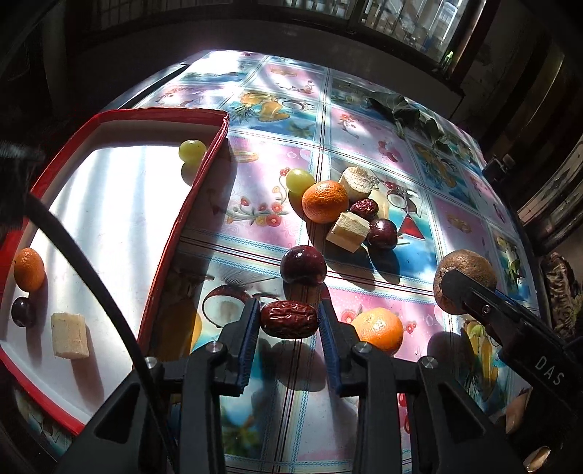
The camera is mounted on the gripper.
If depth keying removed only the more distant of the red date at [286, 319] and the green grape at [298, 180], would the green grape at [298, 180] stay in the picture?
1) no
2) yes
1
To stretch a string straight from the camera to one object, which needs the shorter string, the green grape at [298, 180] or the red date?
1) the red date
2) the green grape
1
